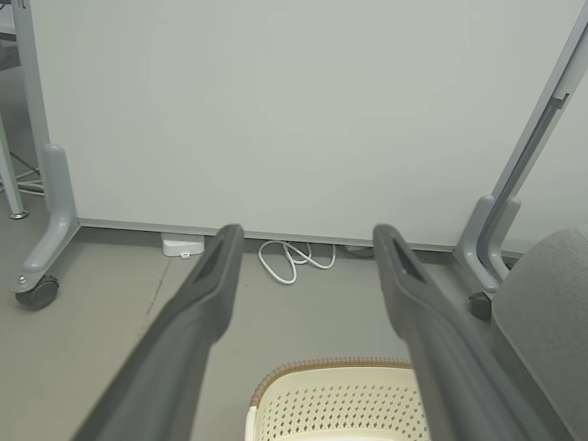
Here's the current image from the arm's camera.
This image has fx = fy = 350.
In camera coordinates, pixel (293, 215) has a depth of 80 centimetres.
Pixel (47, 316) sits 65 centimetres from the camera.
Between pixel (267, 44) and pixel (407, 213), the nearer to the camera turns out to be pixel (267, 44).
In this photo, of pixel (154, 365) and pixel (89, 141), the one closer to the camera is pixel (154, 365).
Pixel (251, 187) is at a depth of 76 centimetres.
